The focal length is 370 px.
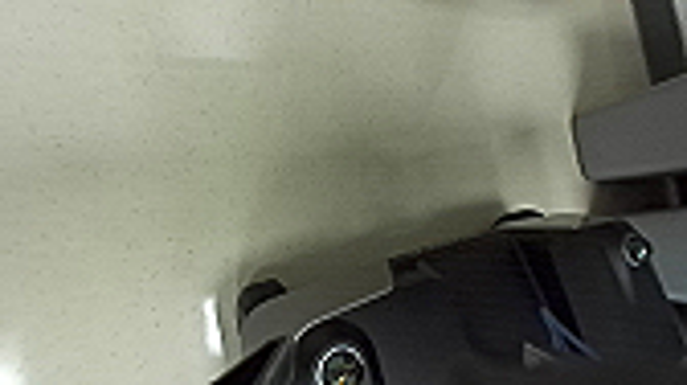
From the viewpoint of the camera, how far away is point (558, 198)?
1.014m

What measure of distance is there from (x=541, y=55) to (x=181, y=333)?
114.4 centimetres

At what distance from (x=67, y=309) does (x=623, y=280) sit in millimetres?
850

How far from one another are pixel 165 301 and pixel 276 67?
1.543 feet

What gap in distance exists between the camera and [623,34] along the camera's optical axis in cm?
127.3

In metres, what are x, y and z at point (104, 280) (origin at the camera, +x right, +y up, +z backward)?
(-0.366, -0.135, -0.568)

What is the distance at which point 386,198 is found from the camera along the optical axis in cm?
78.1

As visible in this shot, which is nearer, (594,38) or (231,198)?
(231,198)

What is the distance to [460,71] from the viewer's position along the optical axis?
93.3 cm

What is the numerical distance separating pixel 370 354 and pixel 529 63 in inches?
38.34

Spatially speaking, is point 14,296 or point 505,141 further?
point 505,141

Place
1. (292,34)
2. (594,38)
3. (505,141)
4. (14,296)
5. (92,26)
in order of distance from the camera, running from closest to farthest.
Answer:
(14,296) < (92,26) < (292,34) < (505,141) < (594,38)

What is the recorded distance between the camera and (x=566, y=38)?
1.137 meters

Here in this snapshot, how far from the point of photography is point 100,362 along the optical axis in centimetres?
54.9

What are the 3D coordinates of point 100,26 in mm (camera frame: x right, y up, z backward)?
(-411, 281, -628)

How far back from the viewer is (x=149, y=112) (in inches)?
24.94

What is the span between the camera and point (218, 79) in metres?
0.688

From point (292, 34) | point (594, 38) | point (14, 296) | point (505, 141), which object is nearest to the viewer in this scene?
point (14, 296)

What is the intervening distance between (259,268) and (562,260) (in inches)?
19.00

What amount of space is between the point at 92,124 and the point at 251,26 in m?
0.340

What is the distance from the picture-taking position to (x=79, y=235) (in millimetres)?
566

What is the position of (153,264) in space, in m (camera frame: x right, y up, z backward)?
(-0.304, -0.115, -0.594)

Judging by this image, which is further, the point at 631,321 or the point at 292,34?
the point at 292,34
